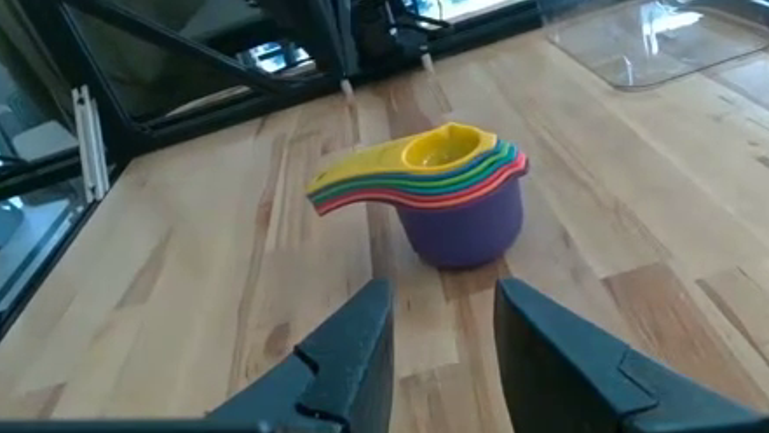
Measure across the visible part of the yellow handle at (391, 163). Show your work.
Real size ≈ 12.6 cm
Edge pixels: (310, 188), (492, 134)
Size in the image = √((492 - 310)² + (188 - 134)²) = 190 px
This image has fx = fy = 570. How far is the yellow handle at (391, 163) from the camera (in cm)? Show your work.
Depth = focal length × real size / size in the image = 570 × 12.6 / 190 = 37.8 cm
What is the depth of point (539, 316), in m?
0.086
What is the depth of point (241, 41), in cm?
107.7
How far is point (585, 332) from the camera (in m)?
0.081
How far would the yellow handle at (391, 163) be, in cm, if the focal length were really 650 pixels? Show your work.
Depth = focal length × real size / size in the image = 650 × 12.6 / 190 = 43.1 cm
